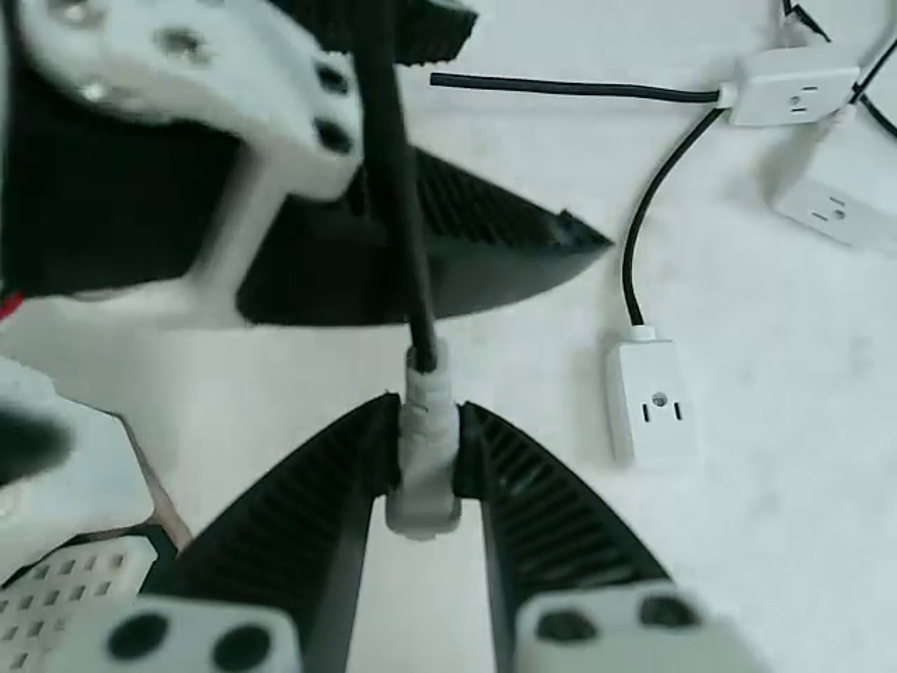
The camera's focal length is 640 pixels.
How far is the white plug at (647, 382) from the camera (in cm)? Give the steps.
Physical span: about 5.7 cm
Edge pixels: (640, 327), (658, 466)
Span in the image = sqrt((658 - 640)^2 + (466 - 327)^2) = 140 px
Distance from the camera = focal length * physical span / span in the image = 640 * 5.7 / 140 = 26.1 cm
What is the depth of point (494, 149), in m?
0.296
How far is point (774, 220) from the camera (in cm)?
28.1
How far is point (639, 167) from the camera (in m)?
0.291
